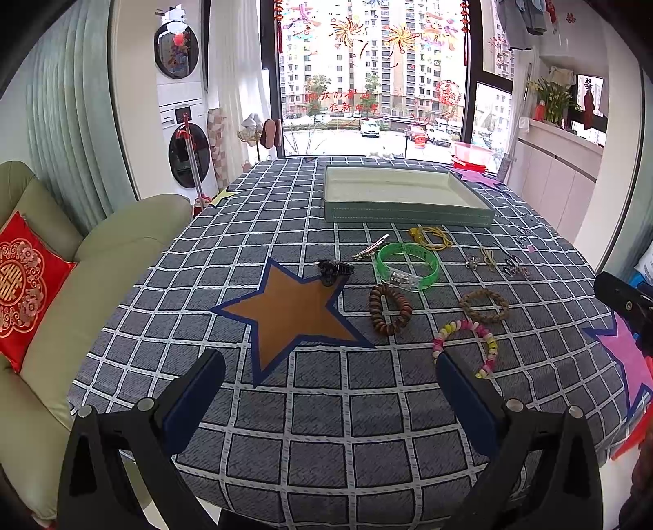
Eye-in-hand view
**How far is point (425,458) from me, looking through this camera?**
The camera is 13.1 centimeters from point (425,458).

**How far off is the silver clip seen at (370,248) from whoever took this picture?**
I'd say 30.7 centimeters.

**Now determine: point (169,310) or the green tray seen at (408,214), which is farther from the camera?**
Farther: the green tray seen at (408,214)

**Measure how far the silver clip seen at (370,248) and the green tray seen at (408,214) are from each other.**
They're about 10.3 centimeters apart.

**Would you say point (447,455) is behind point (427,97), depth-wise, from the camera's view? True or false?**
False.

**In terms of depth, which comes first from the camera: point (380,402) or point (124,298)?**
The closer one is point (380,402).

